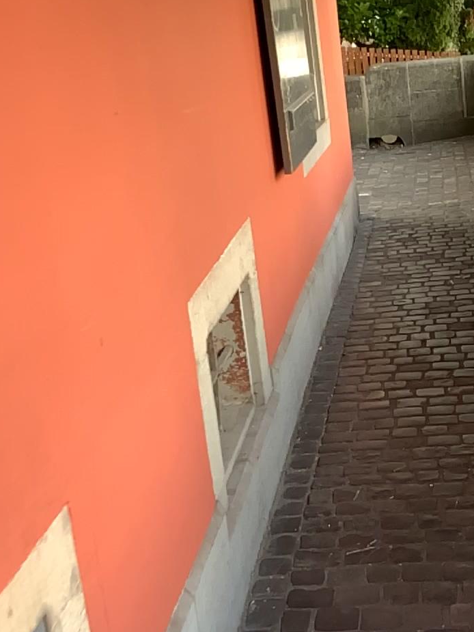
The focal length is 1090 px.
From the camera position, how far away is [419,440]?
3.51 metres

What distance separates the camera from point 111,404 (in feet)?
6.27

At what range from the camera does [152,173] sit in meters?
2.32

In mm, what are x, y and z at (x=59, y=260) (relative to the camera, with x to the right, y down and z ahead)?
(-270, -85, 1702)

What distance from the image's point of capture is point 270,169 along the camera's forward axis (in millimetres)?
3834

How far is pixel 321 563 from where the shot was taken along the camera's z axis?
2.86m

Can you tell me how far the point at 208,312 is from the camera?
109 inches

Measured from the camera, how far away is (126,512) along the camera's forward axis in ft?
6.38

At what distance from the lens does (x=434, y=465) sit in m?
3.31

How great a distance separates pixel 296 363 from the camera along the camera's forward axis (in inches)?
171
